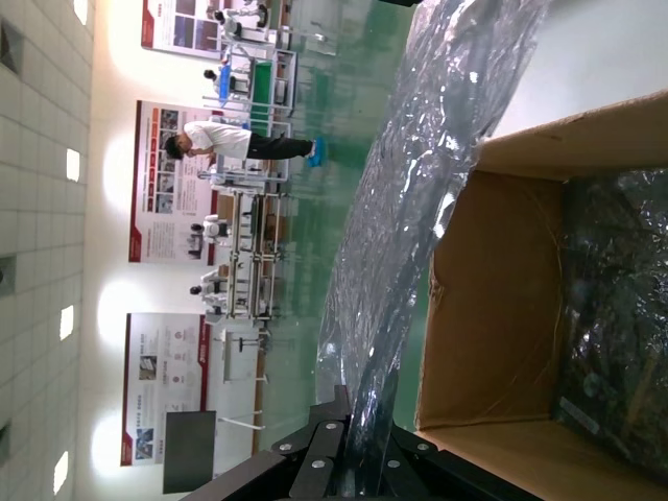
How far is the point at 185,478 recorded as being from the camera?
228.89 inches

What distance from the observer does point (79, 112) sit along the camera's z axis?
18.314 ft

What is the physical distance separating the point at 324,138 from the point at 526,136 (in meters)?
4.057

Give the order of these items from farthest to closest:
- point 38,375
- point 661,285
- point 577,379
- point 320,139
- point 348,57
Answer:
point 38,375
point 320,139
point 348,57
point 577,379
point 661,285

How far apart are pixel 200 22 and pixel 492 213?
6.746 m

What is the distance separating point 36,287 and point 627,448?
584.4cm

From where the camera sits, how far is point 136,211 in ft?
19.895

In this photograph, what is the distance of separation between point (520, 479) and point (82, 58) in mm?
6937

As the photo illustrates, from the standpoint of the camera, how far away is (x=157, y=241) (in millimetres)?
6172

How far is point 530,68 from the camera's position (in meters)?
0.466

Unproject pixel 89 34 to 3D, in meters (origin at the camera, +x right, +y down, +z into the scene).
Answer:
(-3.387, -2.993, 5.667)

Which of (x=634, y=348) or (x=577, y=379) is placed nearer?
(x=634, y=348)

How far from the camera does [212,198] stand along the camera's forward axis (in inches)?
242.73

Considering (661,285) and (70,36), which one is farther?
(70,36)

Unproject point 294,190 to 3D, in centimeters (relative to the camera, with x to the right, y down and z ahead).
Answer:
(-47.6, -76.2, 537.0)

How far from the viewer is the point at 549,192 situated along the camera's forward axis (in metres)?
0.371

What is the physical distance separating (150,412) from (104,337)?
1.335m

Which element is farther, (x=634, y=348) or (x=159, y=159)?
(x=159, y=159)

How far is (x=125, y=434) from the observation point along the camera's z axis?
616.1 centimetres

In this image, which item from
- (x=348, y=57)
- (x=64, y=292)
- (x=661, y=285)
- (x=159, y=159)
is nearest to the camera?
(x=661, y=285)

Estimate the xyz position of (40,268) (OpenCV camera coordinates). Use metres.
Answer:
(-3.490, 0.240, 4.859)

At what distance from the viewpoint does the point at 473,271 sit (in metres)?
0.356

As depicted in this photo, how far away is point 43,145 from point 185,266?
2392 millimetres
